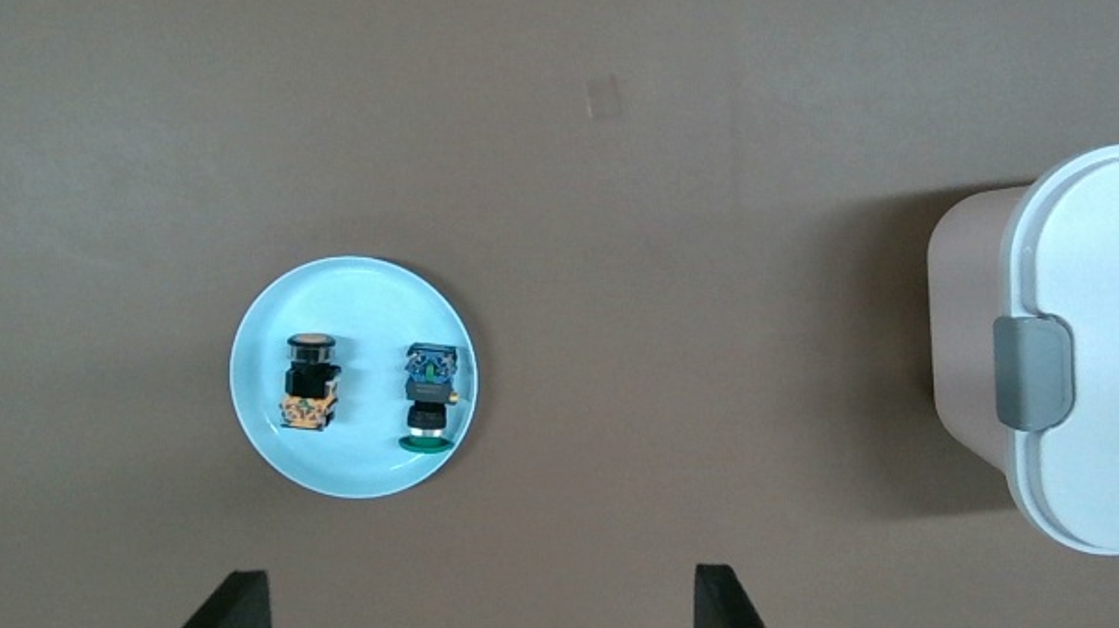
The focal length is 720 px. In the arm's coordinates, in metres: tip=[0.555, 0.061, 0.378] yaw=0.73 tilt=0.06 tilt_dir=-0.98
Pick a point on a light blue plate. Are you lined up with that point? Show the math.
Light blue plate: at (375, 306)
Going straight down, the gripper lands at: (523, 319)
Error right in the image: about -0.111 m
Error up in the image: about 0.012 m
Image right, in the arm's axes = (cos(yaw), sin(yaw)) = (cos(0.73), sin(0.73)) = (0.745, 0.667)
Image up, in the arm's axes = (-sin(yaw), cos(yaw)) = (-0.667, 0.745)
Move = error right * image right + error up * image up = -0.111 * (0.745, 0.667) + 0.012 * (-0.667, 0.745) = (-0.091, -0.065) m
Goal = tip + move = (0.555, 0.061) + (-0.091, -0.065) = (0.464, -0.004) m
Length of the move = sqrt((-0.091)^2 + (-0.065)^2) = 0.112 m
Lined up (within 0.02 m)? 0.112 >= 0.02, so no
